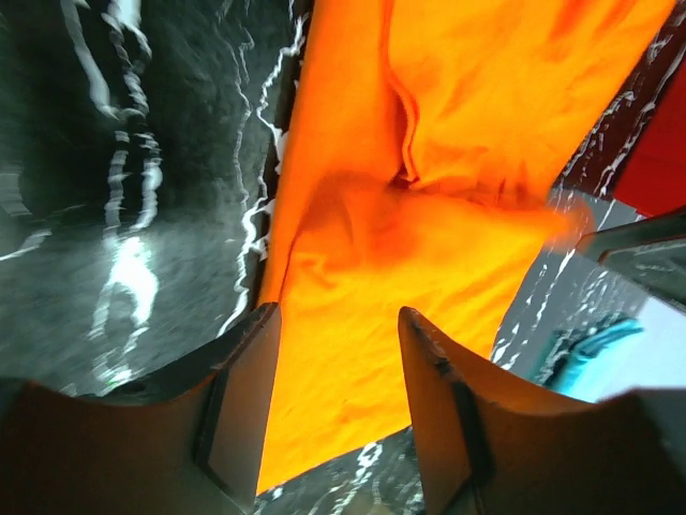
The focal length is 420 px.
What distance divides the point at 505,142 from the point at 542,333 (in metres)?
0.29

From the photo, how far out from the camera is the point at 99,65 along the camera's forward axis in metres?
0.12

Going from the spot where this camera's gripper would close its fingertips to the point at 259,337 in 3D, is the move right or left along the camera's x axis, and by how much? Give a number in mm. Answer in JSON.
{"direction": "left", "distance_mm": 21}

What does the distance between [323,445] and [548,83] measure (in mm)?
251

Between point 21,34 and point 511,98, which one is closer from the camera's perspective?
point 21,34

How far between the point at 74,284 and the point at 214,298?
0.178 feet

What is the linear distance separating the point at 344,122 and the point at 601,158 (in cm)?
26.2

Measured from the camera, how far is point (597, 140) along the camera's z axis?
1.022 feet

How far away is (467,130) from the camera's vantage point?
0.688 ft

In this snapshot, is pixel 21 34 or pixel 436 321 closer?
pixel 21 34

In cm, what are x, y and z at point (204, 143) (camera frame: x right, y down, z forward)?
(-5.0, -4.2, 14.8)

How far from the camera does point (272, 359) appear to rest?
0.14 meters

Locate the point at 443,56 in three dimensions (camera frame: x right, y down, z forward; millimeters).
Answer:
(43, -89, 180)

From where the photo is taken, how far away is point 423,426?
10.8cm

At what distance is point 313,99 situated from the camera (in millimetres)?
158

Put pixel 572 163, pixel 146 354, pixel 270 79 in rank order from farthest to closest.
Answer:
pixel 572 163
pixel 146 354
pixel 270 79

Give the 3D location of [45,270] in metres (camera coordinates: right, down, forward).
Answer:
(-0.100, 0.003, 0.138)

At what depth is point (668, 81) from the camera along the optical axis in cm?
33.1

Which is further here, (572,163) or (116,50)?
(572,163)

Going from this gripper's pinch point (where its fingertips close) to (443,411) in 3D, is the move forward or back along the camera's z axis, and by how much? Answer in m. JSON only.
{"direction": "back", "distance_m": 0.061}

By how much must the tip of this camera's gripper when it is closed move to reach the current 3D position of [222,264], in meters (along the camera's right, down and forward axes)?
(-0.050, -0.018, 0.028)

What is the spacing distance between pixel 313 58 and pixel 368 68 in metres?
0.03

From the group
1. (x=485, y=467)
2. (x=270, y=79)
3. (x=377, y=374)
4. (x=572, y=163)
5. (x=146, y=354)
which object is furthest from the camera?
(x=572, y=163)

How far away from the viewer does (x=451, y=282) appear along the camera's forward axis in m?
0.26

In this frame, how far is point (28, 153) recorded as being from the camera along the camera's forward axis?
120mm

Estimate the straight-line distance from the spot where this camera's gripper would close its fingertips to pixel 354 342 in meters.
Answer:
0.10

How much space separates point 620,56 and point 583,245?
12.3 centimetres
